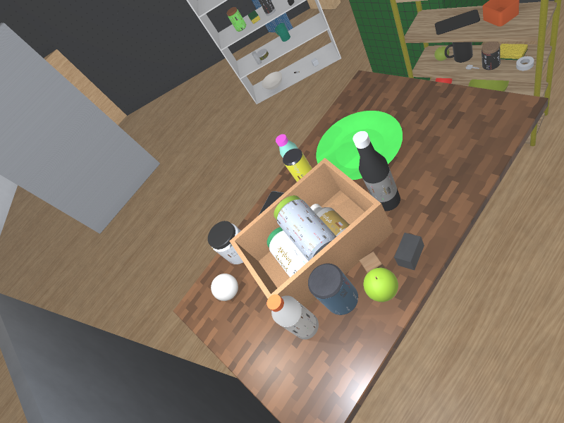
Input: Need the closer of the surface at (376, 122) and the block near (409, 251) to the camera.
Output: The block near (409, 251)
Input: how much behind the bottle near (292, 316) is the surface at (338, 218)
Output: 13.9cm
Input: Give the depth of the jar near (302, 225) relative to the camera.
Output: 80.9cm
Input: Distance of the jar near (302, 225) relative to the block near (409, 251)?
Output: 22.2cm
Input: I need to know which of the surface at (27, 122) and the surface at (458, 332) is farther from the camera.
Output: The surface at (27, 122)
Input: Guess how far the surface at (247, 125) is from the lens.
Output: 282.1cm
